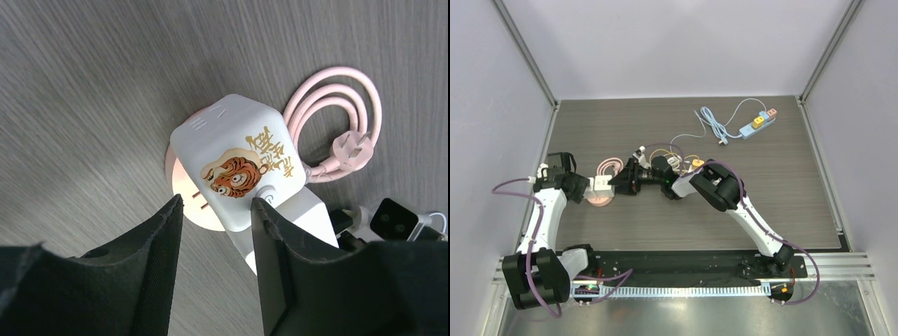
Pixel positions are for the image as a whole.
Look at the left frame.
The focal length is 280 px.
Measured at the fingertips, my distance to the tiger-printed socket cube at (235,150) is 32mm.
